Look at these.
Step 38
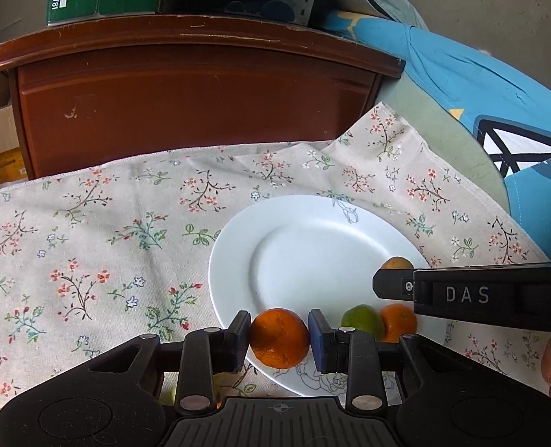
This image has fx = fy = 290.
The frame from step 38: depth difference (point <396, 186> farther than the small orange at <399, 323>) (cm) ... 17.3
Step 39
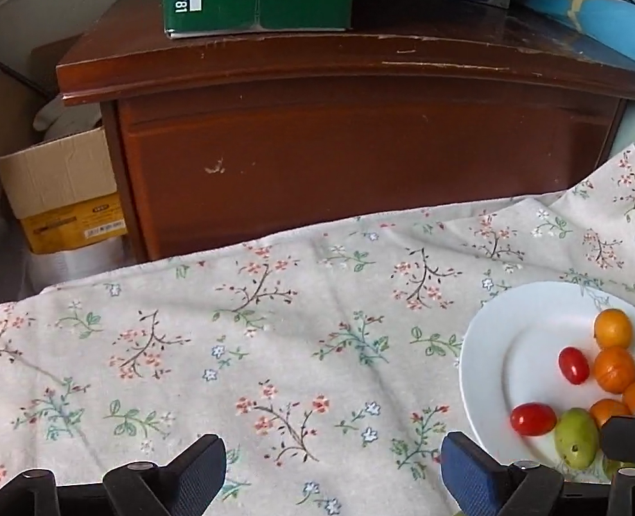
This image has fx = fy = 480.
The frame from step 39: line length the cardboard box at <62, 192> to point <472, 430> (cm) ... 42.3
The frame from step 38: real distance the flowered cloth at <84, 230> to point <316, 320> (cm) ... 20.9
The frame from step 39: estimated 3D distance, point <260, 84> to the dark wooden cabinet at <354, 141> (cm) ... 8.6
